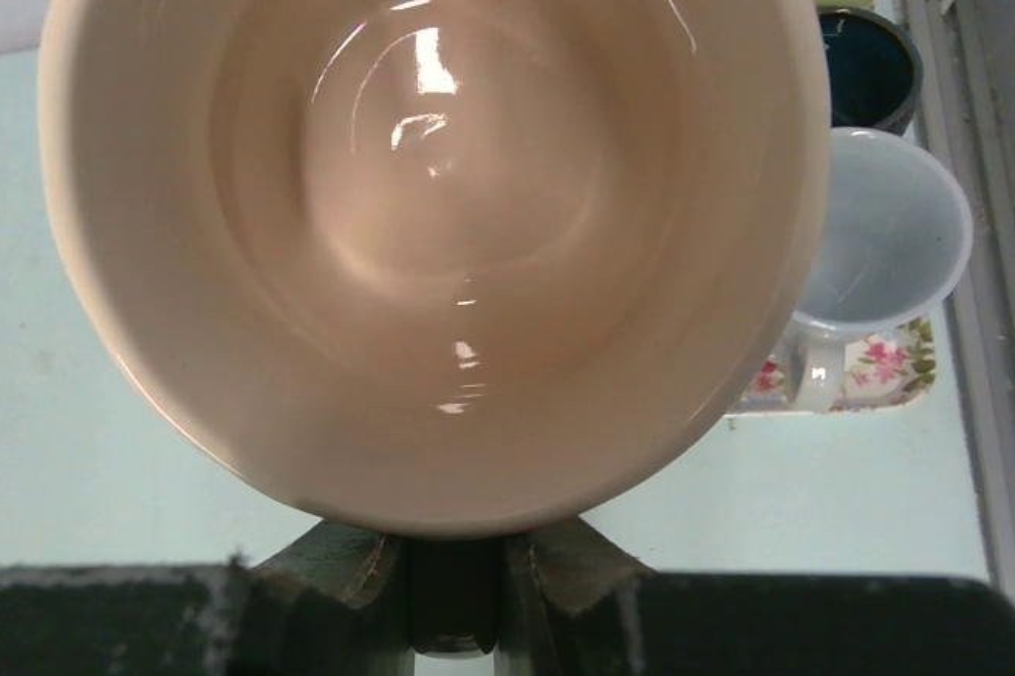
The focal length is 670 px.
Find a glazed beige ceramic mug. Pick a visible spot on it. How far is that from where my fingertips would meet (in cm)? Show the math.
Where the fingertips would meet: pixel (455, 451), depth: about 14.9 cm
Glazed beige ceramic mug: pixel (416, 208), depth: about 12.7 cm
Forward = object depth - fingertip depth = 12.7 - 14.9 = -2.2 cm
Right of the fingertips: about -0.7 cm
Down from the fingertips: about -4.9 cm
Total distance = sqrt(forward^2 + right^2 + down^2) = sqrt((-2.2)^2 + (-0.7)^2 + (-4.9)^2) = 5.4 cm
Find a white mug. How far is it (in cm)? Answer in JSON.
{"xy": [896, 235], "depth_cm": 27.8}
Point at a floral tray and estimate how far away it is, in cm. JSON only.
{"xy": [891, 356], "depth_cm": 32.5}
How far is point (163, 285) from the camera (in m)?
0.09
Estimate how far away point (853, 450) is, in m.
0.33
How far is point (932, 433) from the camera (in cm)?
31.8
